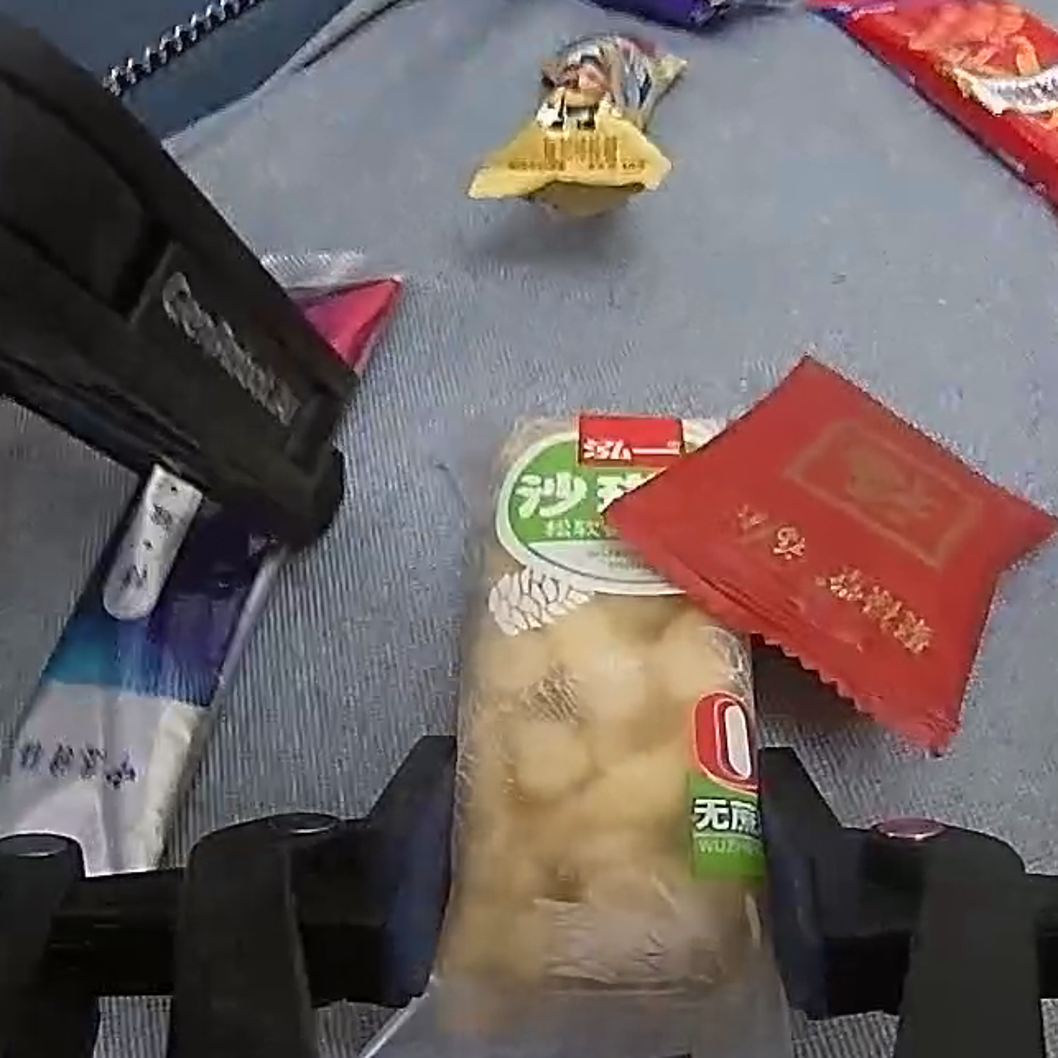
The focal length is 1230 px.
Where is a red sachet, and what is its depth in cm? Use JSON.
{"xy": [816, 527], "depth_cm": 17.1}
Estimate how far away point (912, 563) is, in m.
0.176
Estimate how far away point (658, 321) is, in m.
0.264
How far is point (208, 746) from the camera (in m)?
0.193
